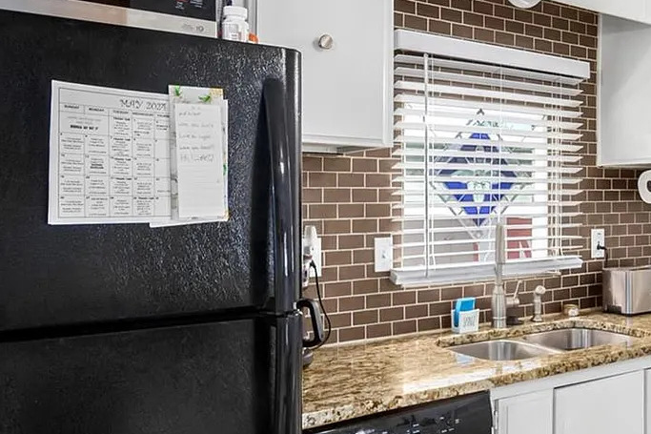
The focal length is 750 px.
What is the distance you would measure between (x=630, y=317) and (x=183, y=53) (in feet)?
7.71

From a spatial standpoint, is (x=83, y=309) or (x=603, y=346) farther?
(x=603, y=346)

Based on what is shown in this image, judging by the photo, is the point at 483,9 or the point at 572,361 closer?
the point at 572,361

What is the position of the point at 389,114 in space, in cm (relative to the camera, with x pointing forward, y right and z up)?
(225, 20, 31)

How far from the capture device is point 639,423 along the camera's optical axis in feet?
7.93

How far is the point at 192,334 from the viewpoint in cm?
129

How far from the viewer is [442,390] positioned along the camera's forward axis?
194 centimetres

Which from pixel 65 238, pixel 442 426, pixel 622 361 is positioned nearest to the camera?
pixel 65 238

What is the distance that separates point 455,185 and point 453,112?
277 mm

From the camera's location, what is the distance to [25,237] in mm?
1166

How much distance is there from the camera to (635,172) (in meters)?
3.28

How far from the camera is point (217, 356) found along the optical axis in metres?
1.31

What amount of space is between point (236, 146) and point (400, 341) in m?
1.48

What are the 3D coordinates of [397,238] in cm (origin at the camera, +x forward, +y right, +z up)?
(269, 27, -8)

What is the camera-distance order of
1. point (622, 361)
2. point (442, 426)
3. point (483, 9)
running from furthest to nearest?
point (483, 9) → point (622, 361) → point (442, 426)

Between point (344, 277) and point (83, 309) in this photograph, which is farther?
point (344, 277)

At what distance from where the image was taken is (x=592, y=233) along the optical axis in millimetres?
3143

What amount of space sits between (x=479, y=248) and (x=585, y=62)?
3.11 ft

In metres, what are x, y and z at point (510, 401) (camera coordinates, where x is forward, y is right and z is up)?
(2.11, 0.54, -0.53)

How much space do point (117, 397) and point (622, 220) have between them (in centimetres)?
262

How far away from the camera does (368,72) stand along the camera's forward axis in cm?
219

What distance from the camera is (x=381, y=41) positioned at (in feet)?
7.26

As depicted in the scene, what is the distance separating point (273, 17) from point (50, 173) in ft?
3.33
